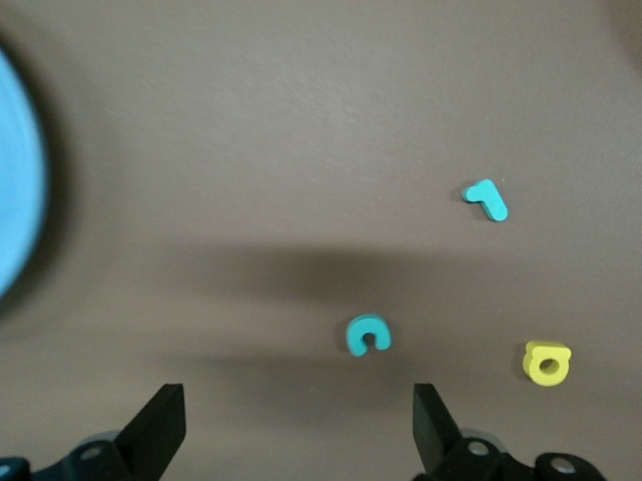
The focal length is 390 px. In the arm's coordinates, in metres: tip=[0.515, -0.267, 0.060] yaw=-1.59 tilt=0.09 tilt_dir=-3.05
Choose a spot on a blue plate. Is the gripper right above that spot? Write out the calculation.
Blue plate: pixel (23, 170)
Spot straight below the gripper: (305, 329)
Offset right in the image: about -0.141 m
Offset up in the image: about 0.096 m
Image right, in the arm's axes = (cos(yaw), sin(yaw)) = (cos(-1.59), sin(-1.59)) = (-0.019, -1.000)
Image up, in the arm's axes = (-sin(yaw), cos(yaw)) = (1.000, -0.019)
Move = offset right * image right + offset up * image up = -0.141 * (-0.019, -1.000) + 0.096 * (1.000, -0.019) = (0.099, 0.139) m
Goal = tip + move = (0.515, -0.267) + (0.099, 0.139) = (0.614, -0.128) m
Length of the move = sqrt(0.099^2 + 0.139^2) = 0.171 m
Lined up (within 0.02 m)? 0.171 >= 0.02, so no
